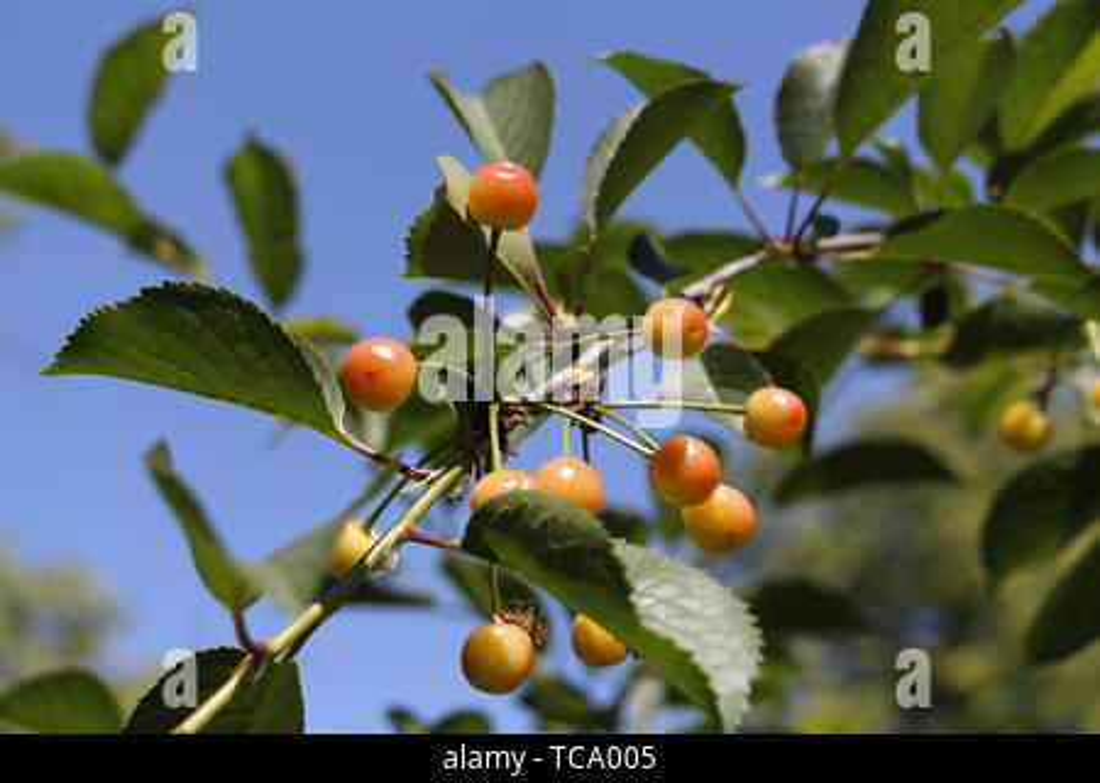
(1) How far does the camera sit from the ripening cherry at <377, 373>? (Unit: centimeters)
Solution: 35.5 centimeters
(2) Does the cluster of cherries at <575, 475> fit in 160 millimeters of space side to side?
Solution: Yes
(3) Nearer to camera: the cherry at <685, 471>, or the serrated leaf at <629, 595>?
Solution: The serrated leaf
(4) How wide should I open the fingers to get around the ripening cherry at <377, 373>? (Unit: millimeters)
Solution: 16 millimeters
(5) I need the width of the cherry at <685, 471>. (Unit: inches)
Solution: 0.6 inches
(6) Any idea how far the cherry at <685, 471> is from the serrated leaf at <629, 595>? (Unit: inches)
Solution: 2.1 inches
